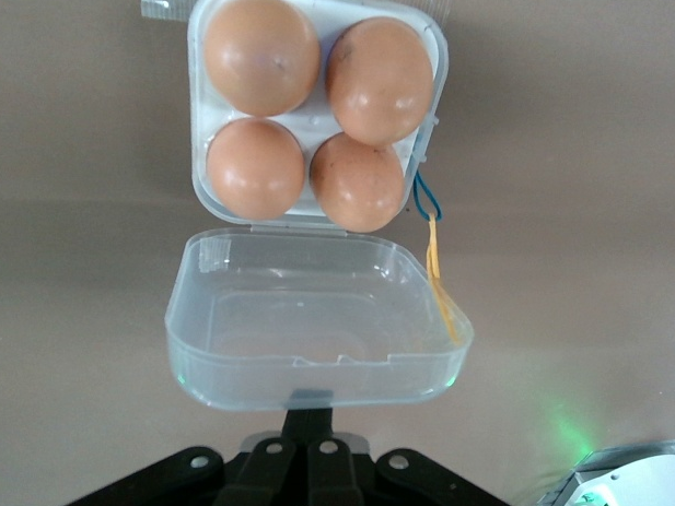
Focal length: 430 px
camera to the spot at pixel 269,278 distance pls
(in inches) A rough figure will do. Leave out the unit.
8
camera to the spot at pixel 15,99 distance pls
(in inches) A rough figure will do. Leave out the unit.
7
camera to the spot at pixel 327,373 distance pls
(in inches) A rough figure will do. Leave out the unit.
6
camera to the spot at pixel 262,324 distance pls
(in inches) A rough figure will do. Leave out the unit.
8
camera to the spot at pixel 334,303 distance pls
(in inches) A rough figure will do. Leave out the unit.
9
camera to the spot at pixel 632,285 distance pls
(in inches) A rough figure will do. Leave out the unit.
14
